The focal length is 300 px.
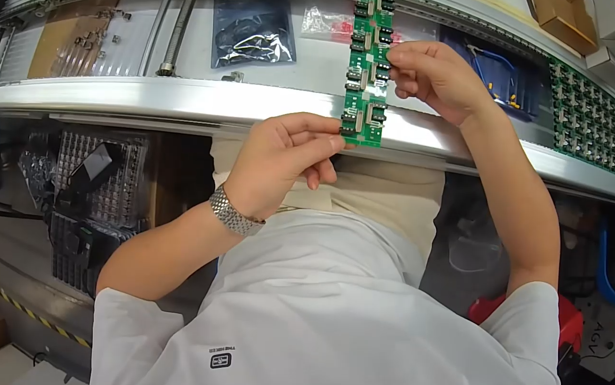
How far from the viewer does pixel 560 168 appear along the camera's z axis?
0.351 m

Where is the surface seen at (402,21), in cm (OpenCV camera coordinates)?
(16.3, -29.3, 42.6)

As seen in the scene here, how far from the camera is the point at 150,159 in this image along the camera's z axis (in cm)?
61.9

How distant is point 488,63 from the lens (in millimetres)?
422

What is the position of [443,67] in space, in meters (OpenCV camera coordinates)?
(0.138, -0.125, 0.256)

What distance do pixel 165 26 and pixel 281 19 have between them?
20.6cm

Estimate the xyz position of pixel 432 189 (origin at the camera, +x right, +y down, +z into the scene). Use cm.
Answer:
(24.5, -0.4, 54.4)

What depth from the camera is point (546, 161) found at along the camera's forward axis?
34.6 cm

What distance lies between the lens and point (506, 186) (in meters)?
0.286

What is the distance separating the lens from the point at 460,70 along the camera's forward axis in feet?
0.836

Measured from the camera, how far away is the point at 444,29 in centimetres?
41.7

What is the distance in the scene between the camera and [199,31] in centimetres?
41.8

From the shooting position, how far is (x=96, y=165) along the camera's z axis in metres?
0.492
